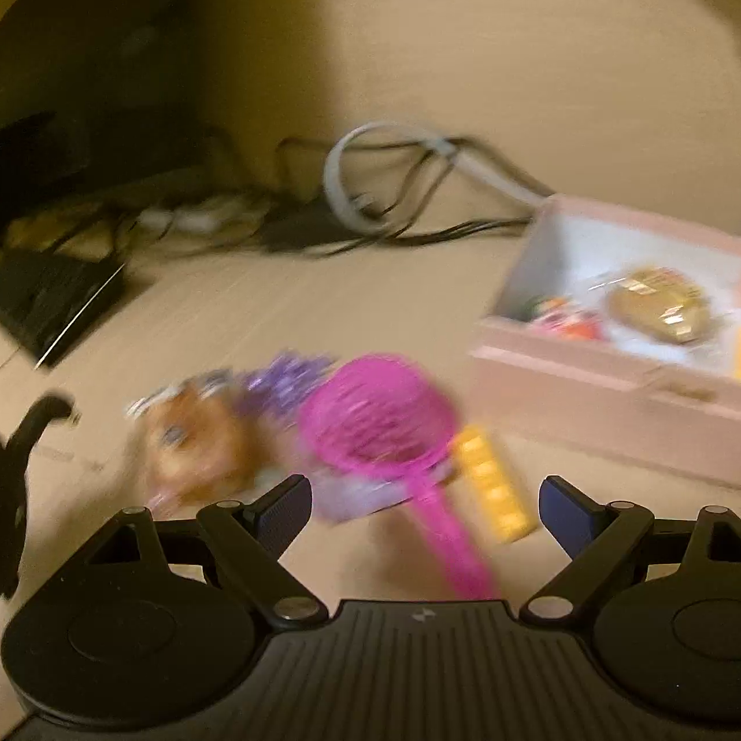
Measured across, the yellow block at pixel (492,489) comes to 17 millimeters.
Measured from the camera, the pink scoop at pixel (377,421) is 214 millimeters away.
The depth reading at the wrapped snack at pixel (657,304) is 268 millimeters.
